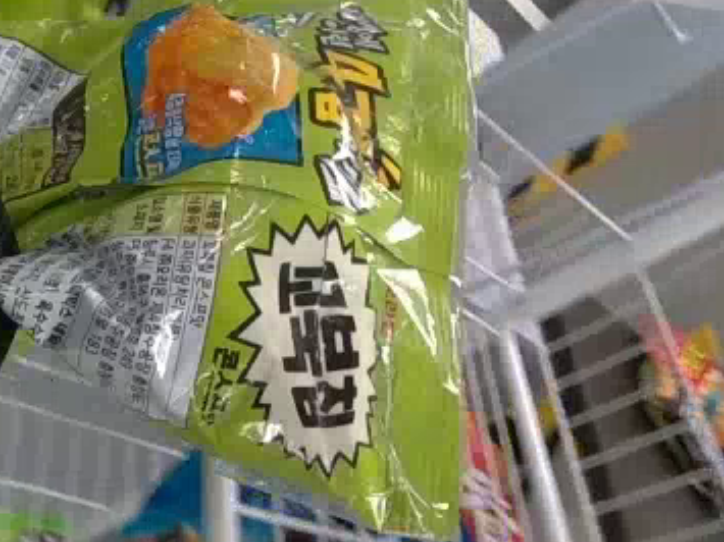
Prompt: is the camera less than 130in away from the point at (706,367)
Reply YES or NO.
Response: YES

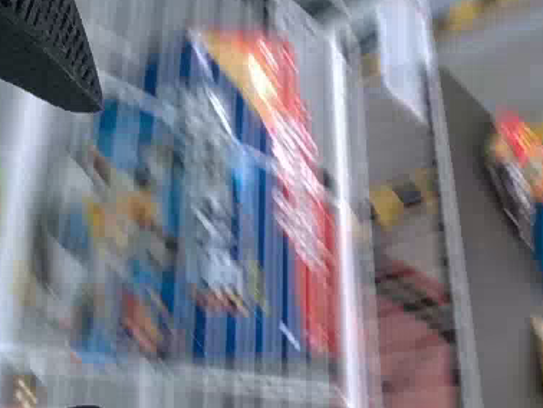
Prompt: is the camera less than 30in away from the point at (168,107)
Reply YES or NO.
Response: YES

